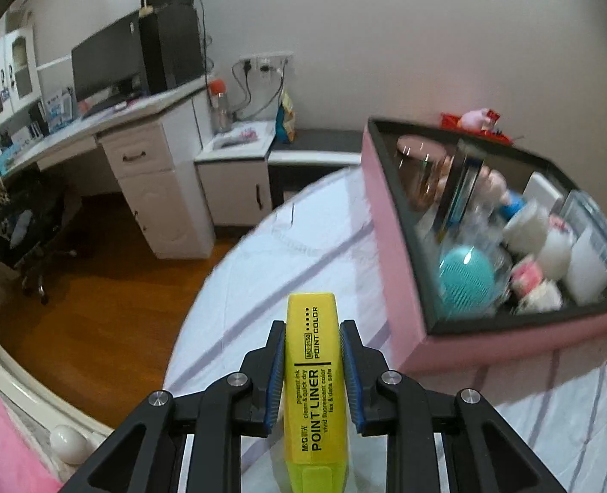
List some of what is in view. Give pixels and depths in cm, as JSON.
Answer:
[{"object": "quilt", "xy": [274, 252], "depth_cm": 18.8}]

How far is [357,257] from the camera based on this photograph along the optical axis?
18.4cm

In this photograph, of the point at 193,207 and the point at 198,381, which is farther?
the point at 193,207

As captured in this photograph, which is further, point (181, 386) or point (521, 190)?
point (521, 190)

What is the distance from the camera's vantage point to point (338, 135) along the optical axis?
3.760ft

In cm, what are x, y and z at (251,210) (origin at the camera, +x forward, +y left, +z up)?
(112.8, 22.7, 15.7)

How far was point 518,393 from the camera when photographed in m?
0.101

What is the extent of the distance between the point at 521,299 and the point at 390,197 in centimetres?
11.4

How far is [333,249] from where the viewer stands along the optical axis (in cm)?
19.0

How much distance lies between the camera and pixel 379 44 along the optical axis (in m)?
0.882

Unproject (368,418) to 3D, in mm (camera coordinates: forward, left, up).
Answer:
(60, -18, -47)

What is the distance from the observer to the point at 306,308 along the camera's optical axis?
0.114m

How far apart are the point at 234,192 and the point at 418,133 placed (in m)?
0.909

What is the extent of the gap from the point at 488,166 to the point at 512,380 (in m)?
0.256

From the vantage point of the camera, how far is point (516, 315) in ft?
0.291

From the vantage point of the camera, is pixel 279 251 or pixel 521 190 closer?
pixel 279 251

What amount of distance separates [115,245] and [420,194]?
158.9 cm

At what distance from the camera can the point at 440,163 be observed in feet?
0.635
